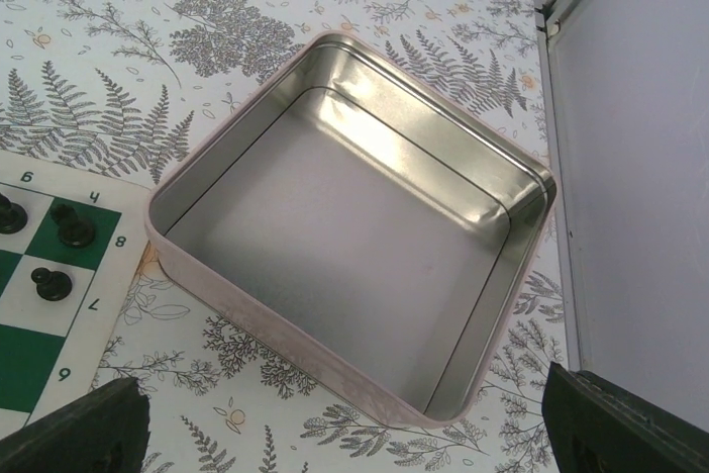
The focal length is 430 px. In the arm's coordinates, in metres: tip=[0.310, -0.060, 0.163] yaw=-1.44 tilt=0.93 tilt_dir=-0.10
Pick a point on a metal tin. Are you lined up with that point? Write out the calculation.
Metal tin: pixel (348, 216)
Going straight down, the gripper lands at: (274, 432)
Error right in the image ~ 0.039 m
Error up in the image ~ 0.134 m
Image right, in the arm's axes = (cos(yaw), sin(yaw)) = (cos(-1.44), sin(-1.44)) = (0.130, -0.991)
Image up, in the arm's axes = (-sin(yaw), cos(yaw)) = (0.991, 0.130)
Move = error right * image right + error up * image up = 0.039 * (0.130, -0.991) + 0.134 * (0.991, 0.130) = (0.138, -0.021) m
Target = tip + move = (0.310, -0.060) + (0.138, -0.021) = (0.448, -0.081) m
Distance to move = sqrt(0.138**2 + (-0.021)**2) = 0.140 m
Lined up (within 0.02 m)? 0.140 >= 0.02, so no
